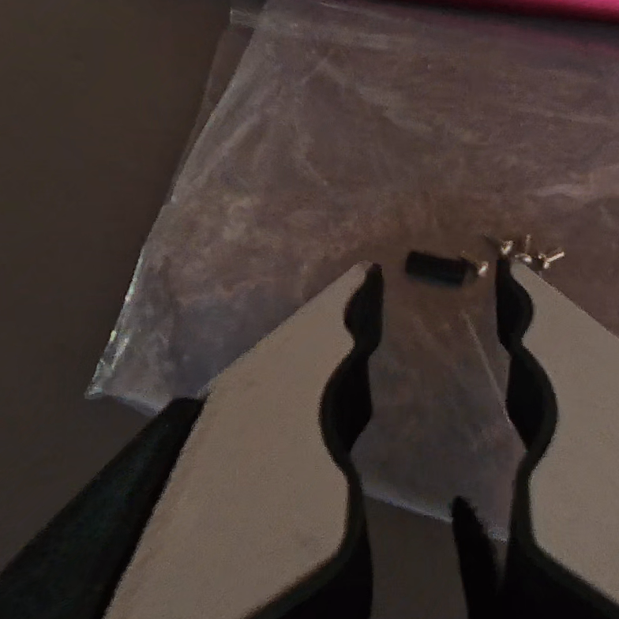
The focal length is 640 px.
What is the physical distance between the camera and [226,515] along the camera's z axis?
78 millimetres

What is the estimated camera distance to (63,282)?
17.7 cm

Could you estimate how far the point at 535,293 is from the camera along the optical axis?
11.3 centimetres

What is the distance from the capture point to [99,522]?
8.1cm

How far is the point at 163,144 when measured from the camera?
0.181 meters

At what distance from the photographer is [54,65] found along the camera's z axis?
190mm

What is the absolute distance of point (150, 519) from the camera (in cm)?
8.0

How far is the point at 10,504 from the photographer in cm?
16.7
